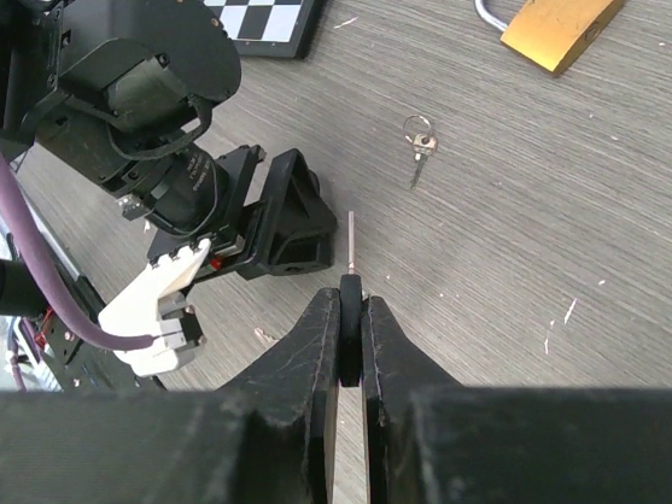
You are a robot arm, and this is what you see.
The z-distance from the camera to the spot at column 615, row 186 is 31.0 cm.
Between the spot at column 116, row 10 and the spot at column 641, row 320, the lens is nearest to the spot at column 116, row 10.
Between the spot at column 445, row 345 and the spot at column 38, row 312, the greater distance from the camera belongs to the spot at column 38, row 312.
